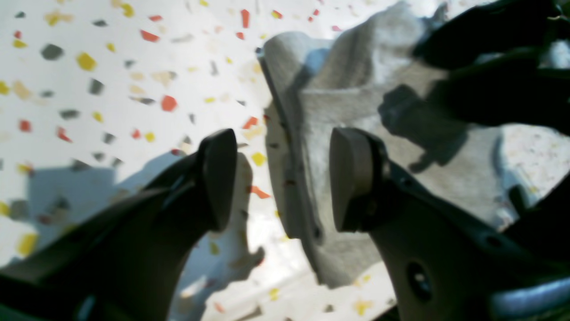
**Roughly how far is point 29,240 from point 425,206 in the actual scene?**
About 20.5 cm

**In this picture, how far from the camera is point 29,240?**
About 13.8 cm

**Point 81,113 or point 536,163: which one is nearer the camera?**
Point 81,113

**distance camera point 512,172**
About 30.9 cm

